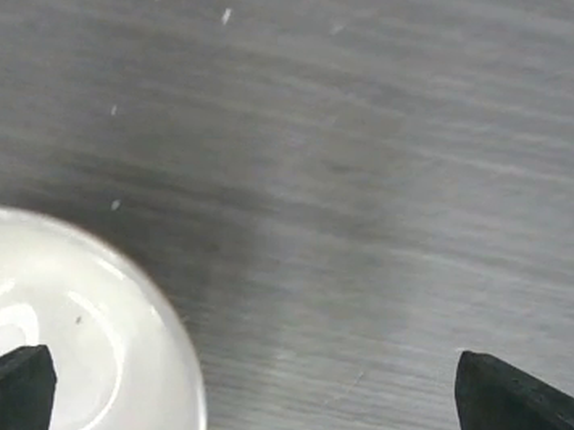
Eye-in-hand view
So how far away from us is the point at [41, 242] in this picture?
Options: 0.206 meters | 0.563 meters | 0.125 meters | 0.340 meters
0.206 meters
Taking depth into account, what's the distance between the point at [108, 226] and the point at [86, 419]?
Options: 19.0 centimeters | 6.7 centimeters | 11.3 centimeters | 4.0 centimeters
6.7 centimeters
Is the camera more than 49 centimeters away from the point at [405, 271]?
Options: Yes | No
No
